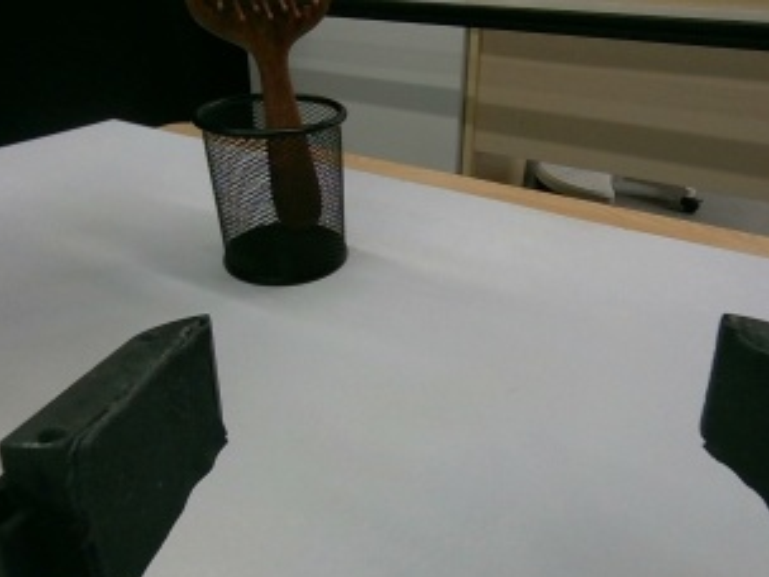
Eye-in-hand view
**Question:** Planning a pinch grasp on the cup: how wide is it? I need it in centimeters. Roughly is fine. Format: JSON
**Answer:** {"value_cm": 8}

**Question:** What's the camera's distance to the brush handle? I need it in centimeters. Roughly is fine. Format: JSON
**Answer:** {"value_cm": 30}

